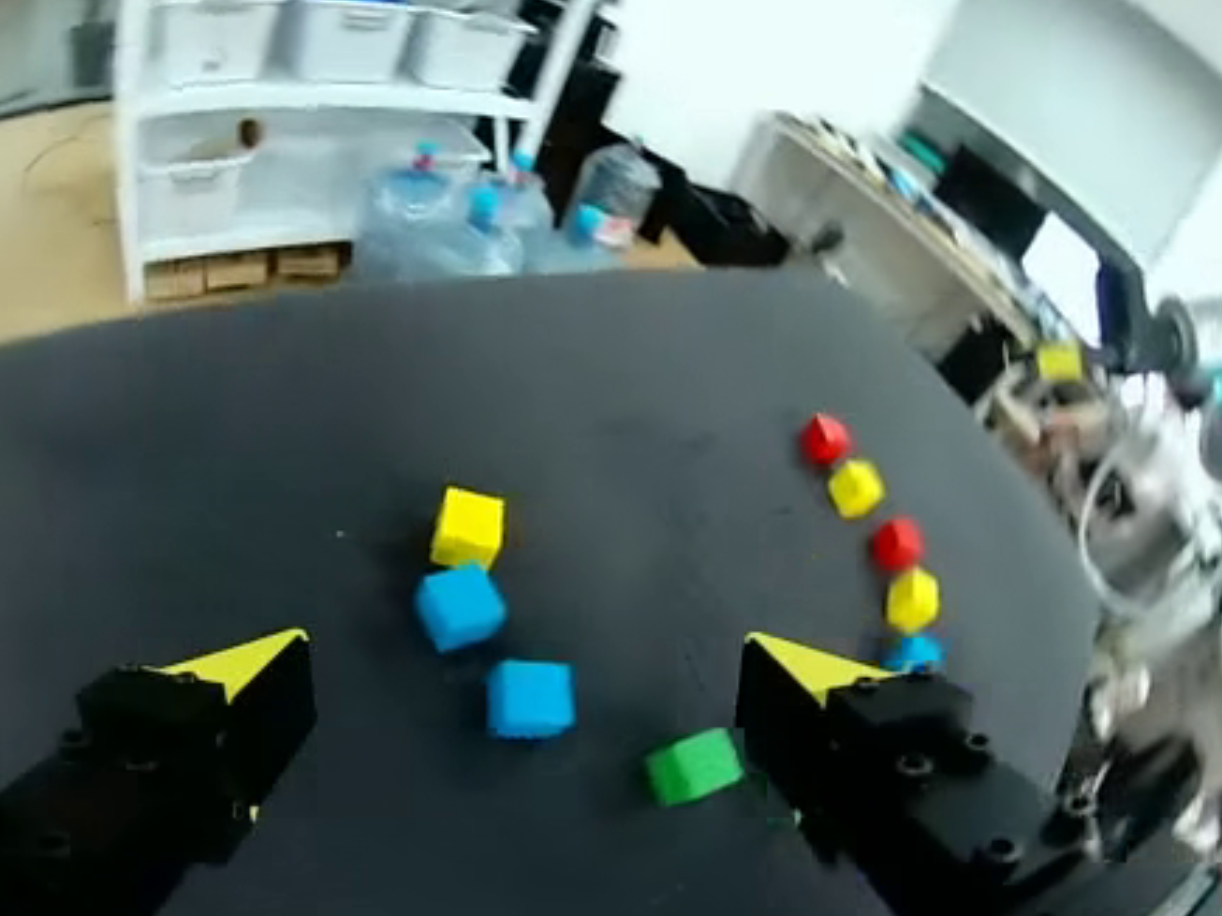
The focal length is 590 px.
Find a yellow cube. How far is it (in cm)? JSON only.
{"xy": [470, 526], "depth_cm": 29.4}
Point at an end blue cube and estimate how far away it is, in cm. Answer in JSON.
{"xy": [911, 653], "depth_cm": 31.8}
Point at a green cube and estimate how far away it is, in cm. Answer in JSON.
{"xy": [695, 765], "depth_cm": 23.5}
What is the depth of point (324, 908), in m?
0.172
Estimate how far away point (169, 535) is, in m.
0.264
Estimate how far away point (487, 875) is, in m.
0.203
